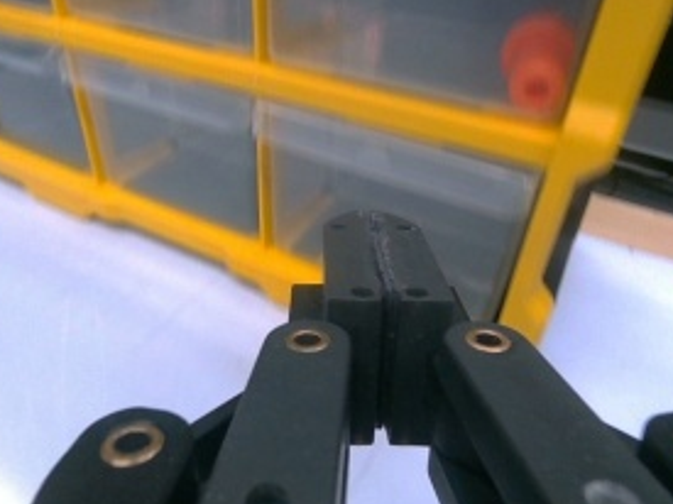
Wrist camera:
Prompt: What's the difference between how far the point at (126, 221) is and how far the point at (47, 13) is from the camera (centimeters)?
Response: Close to 4.9 centimetres.

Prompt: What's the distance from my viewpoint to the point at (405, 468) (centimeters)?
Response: 21.1 centimetres from the camera.

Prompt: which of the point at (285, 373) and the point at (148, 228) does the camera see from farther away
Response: I'd go with the point at (148, 228).

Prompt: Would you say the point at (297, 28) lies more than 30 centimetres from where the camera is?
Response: no

